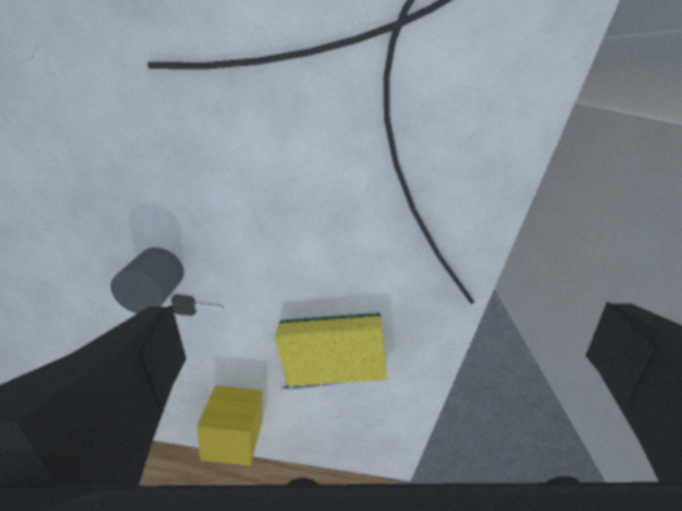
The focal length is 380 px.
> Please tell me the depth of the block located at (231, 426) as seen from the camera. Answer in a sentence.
The camera is 16.5 inches from the block located at (231, 426).
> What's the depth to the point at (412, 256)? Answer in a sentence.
That's 14.6 inches.
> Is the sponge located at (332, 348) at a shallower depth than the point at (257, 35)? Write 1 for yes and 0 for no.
0
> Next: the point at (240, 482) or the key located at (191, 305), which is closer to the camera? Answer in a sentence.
The nearer one is the key located at (191, 305).
